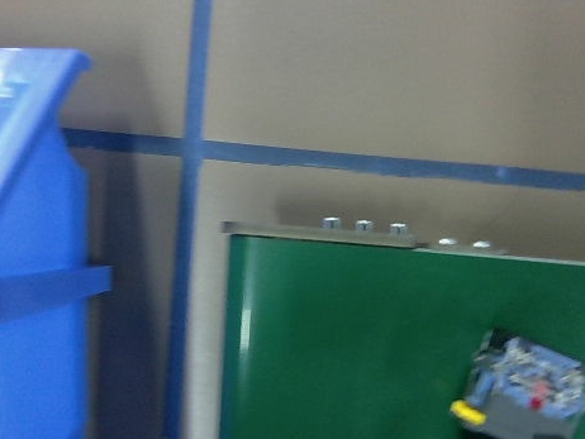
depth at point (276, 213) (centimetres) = 32.0
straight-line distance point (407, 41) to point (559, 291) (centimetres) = 15.6
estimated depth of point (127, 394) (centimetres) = 31.9
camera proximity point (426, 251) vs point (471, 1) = point (426, 251)
